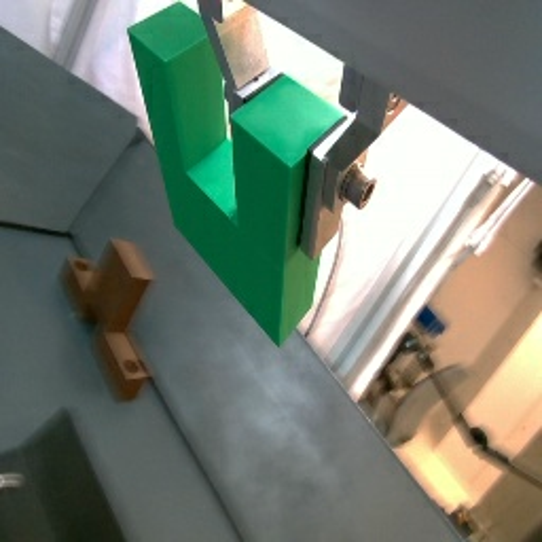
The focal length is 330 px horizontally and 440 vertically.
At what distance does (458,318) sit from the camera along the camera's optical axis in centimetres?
372.0

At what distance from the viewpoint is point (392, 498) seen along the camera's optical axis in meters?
0.420

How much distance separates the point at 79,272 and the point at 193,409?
0.707 feet

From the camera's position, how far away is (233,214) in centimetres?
15.7

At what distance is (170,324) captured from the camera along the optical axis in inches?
19.41

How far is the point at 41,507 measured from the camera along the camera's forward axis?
0.885 ft

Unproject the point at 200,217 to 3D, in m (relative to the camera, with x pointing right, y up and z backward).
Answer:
(-0.034, 0.023, -0.177)

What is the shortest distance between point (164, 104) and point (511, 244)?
4991 mm

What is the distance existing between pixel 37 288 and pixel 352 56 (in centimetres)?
47.9

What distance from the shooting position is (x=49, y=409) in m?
0.336

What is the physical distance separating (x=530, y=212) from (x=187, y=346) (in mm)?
5247

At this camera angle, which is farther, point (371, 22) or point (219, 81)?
point (219, 81)

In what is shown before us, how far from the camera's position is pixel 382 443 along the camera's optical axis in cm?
45.0

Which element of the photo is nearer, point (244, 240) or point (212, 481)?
point (244, 240)

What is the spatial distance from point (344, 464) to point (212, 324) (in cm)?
23.3

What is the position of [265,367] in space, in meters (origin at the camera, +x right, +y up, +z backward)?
(0.002, -0.101, -0.478)

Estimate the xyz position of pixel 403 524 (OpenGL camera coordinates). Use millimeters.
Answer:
(173, -234, -409)

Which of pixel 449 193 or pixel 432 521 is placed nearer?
pixel 432 521

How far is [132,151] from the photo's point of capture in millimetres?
641

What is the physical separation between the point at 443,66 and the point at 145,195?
59.3 centimetres

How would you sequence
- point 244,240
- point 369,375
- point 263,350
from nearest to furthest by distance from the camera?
point 244,240 → point 263,350 → point 369,375

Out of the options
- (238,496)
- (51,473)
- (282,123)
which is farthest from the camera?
(238,496)

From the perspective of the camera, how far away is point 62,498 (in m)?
0.274
